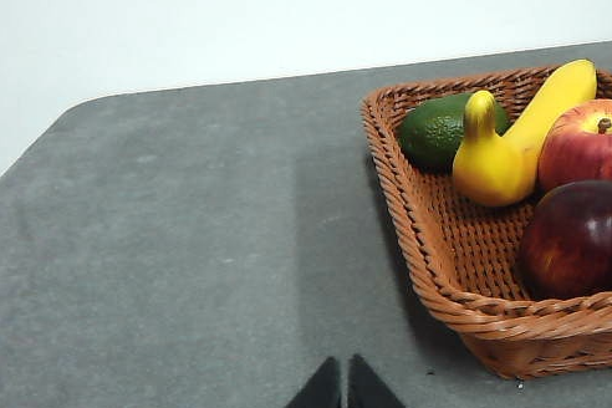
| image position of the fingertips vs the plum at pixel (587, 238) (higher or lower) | lower |
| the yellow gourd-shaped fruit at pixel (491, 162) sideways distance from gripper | right: 8.3 centimetres |
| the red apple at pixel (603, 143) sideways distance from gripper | right: 14.2 centimetres |
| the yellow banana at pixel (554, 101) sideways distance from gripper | right: 14.4 centimetres |
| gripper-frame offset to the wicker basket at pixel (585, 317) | right: 9.0 centimetres; down: 3.2 centimetres; forward: 8.5 centimetres |
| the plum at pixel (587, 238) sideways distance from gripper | right: 11.0 centimetres |
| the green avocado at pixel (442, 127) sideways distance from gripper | right: 6.9 centimetres |
